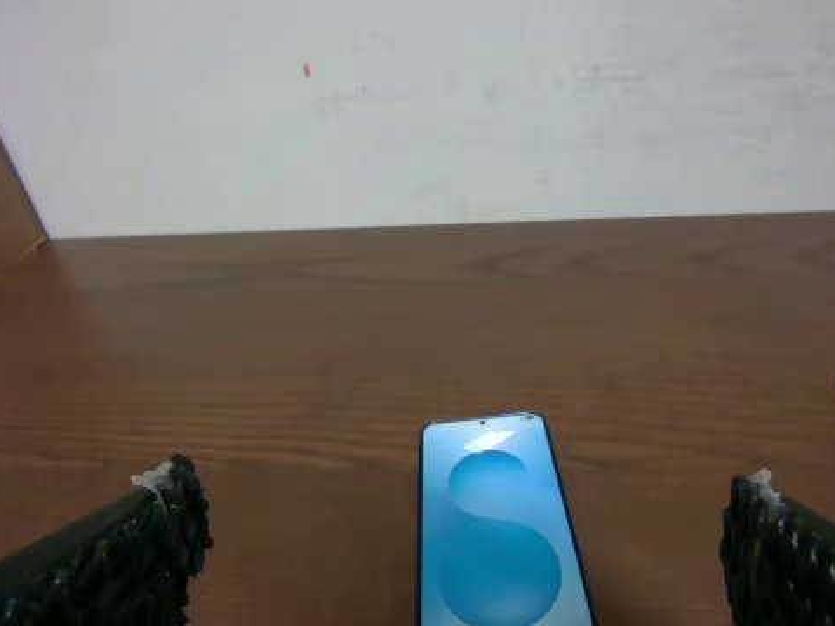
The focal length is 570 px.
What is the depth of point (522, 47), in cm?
51.8
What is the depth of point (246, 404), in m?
0.375
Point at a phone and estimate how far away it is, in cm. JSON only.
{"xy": [501, 572], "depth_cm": 24.7}
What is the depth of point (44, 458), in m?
0.343
